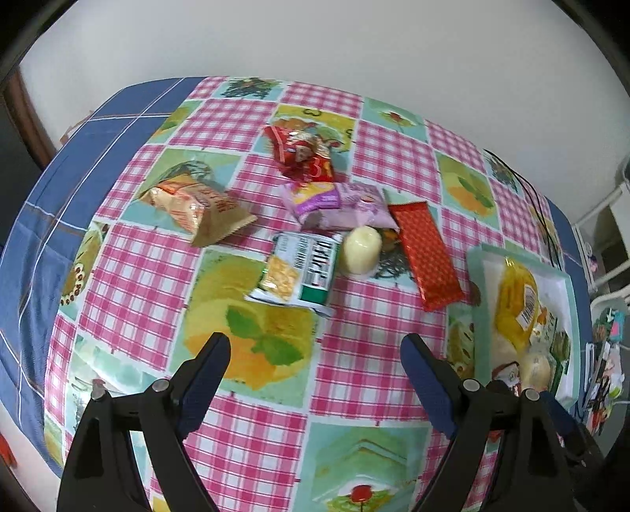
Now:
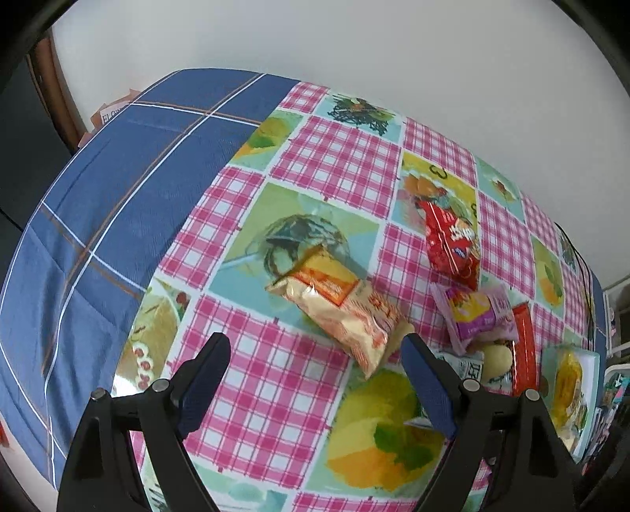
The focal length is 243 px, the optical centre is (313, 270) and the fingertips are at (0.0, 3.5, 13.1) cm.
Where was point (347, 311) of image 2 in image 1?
[178, 195]
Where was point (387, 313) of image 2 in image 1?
[212, 197]
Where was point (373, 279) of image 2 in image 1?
[229, 191]
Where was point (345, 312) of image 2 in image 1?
[177, 197]
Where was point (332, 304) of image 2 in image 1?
[169, 194]
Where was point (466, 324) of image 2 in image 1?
[302, 204]
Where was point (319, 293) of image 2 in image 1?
[163, 190]
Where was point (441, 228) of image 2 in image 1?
[281, 139]
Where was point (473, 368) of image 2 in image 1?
[321, 245]
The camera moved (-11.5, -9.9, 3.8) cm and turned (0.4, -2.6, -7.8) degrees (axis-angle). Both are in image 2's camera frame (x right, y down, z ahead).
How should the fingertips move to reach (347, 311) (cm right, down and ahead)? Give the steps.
In image 1: (178, 195)
Lens distortion: too large to triangulate
Depth by eye ~ 14.1 cm
Right of the camera = (x - centre x) * depth / focal length = (347 - 313) * 14.1 / 243 = 2.0 cm
Down from the camera = (y - centre y) * depth / focal length = (311 - 270) * 14.1 / 243 = 2.4 cm
From the fingertips = (right, down, depth) - fingertips = (2.0, 2.4, 14.1) - (0.0, 3.5, 13.1) = (2.0, -1.1, 1.0) cm
Between the fingers? maybe
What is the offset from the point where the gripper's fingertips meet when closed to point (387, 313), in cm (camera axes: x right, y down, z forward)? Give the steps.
In image 1: (212, 197)
Lens distortion: too large to triangulate
Depth by eye ~ 15.1 cm
Right of the camera ~ 4.8 cm
Down from the camera ~ 2.8 cm
From the fingertips = (right, down, depth) - fingertips = (4.8, 2.8, 15.1) - (0.0, 3.5, 13.1) = (4.8, -0.7, 2.0) cm
Between the fingers? no
